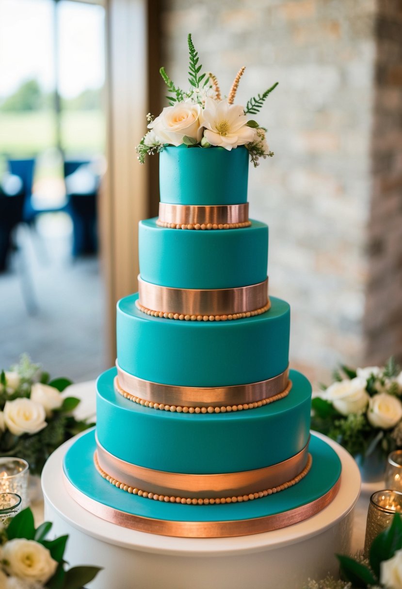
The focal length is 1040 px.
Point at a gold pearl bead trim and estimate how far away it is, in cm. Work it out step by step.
Position in the image: (201, 500)
Endpoints: (101, 475), (295, 484)
Span in the image = √((295 - 101)² + (484 - 475)²) = 194 px
Actual span ≈ 27.4 cm
Depth = focal length · actual span / span in the image = 1040 · 27.4 / 194 = 146.9 cm
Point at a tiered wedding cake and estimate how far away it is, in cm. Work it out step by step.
Position in the image: (202, 349)
Endpoints: (191, 42), (202, 534)
Span in the image = √((202 - 191)² + (534 - 42)²) = 492 px
Actual span ≈ 69.2 cm
Depth = focal length · actual span / span in the image = 1040 · 69.2 / 492 = 146.3 cm
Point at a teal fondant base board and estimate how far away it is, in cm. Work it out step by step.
Position in the image: (200, 514)
Endpoints: (71, 493), (330, 500)
Span in the image = √((330 - 71)² + (500 - 493)²) = 259 px
Actual span ≈ 36.1 cm
Depth = focal length · actual span / span in the image = 1040 · 36.1 / 259 = 145.0 cm
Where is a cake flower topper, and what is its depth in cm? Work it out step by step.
Position in the image: (205, 116)
Endpoints: (148, 114), (265, 130)
Span in the image = √((265 - 148)² + (130 - 114)²) = 118 px
Actual span ≈ 16.4 cm
Depth = focal length · actual span / span in the image = 1040 · 16.4 / 118 = 144.5 cm
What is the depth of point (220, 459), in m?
1.45
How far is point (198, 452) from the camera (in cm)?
144.0
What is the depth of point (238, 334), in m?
1.45
